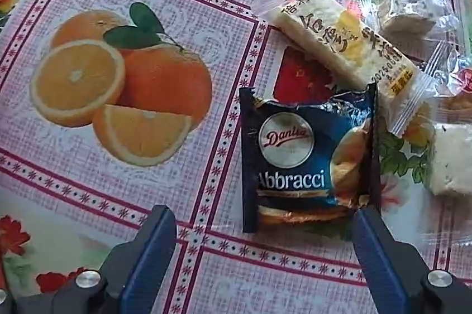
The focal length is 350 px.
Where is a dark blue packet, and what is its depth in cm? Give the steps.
Pixel: (310, 157)
Opposite edges: (242, 160), (378, 156)
Span in pixels = √((378 - 242)² + (160 - 156)²) = 136 px
True span ≈ 6.0 cm
Depth = focal length · true span / span in pixels = 350 · 6.0 / 136 = 15.4 cm
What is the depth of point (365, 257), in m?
0.098
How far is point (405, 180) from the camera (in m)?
0.162
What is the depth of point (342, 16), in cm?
17.2
